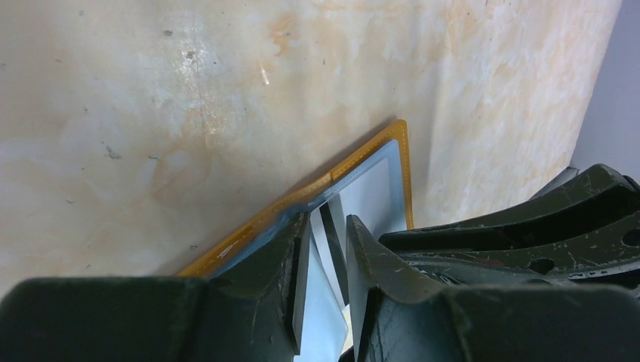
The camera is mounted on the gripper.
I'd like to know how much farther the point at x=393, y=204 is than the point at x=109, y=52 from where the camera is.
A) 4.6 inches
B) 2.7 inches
A) 4.6 inches
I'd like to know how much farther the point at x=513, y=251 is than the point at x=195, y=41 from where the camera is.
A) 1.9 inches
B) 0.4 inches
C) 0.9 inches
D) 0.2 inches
A) 1.9 inches
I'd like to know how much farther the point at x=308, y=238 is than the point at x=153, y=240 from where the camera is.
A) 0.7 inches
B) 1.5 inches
B) 1.5 inches
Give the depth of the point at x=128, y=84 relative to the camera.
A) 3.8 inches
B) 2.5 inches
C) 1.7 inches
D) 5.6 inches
A) 3.8 inches
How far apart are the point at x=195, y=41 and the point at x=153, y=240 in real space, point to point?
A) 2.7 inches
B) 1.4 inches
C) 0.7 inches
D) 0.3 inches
A) 2.7 inches
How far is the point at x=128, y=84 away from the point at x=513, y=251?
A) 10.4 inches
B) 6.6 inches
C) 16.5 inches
B) 6.6 inches
